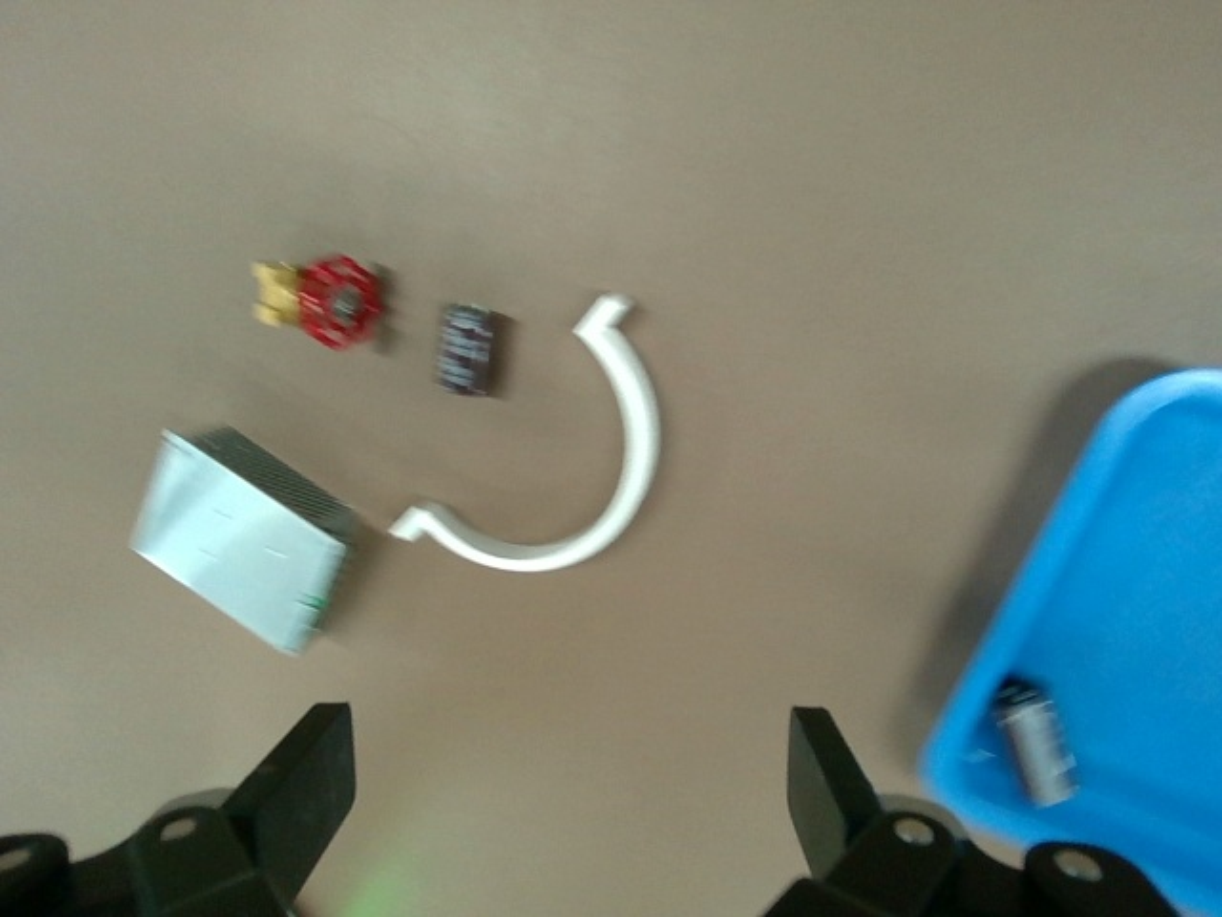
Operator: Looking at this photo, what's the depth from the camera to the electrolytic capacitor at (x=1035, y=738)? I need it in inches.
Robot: 15.0
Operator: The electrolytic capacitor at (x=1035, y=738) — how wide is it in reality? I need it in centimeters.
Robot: 2.5
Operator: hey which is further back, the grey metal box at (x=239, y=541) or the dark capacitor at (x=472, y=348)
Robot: grey metal box
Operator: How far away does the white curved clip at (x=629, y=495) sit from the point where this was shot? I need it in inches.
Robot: 16.1
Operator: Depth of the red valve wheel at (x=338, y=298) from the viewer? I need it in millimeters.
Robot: 409
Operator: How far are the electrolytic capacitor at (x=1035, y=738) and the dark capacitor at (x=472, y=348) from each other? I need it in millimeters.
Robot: 361
